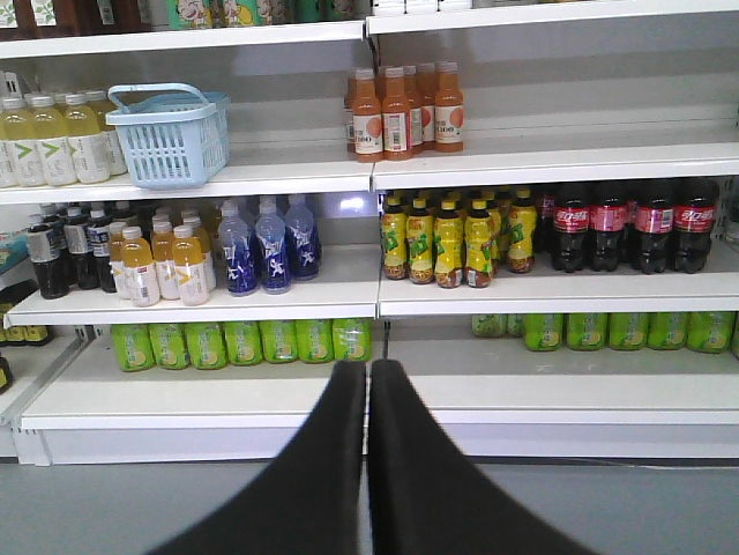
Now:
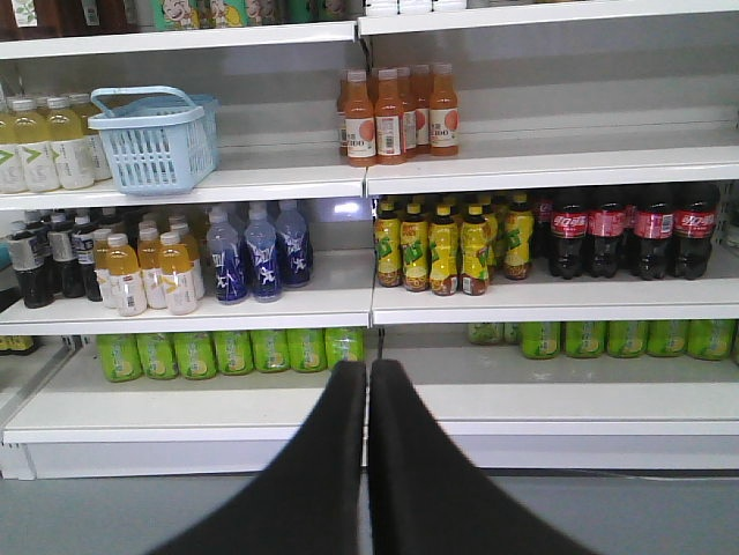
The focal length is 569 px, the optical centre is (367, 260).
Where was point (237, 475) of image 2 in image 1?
[245, 462]
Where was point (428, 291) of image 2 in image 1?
[434, 284]
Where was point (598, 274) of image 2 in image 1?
[599, 268]
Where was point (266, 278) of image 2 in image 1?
[275, 270]
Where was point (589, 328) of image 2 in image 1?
[591, 321]
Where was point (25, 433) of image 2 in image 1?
[42, 419]
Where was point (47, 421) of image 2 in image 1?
[63, 409]
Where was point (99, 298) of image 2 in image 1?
[114, 290]
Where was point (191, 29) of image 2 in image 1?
[204, 28]
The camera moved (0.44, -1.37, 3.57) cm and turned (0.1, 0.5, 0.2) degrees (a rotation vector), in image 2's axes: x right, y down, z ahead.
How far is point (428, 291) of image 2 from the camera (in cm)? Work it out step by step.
Match in image 1: (434, 284)
Lens distortion: small
With the camera's turn undone = (434, 284) rotated by (-0.1, -0.5, -0.2) degrees = (429, 285)
Shift in y = 285 - 291 = -6 px, too small to triangulate
Depth by eye ≈ 119.4 cm
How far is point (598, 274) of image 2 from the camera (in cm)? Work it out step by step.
Match in image 1: (599, 268)
Lens distortion: small
With the camera's turn undone = (599, 268) rotated by (-0.1, -0.5, -0.2) degrees = (593, 268)
Shift in y = 268 - 274 = -6 px, too small to triangulate
Depth by eye ≈ 118.4 cm
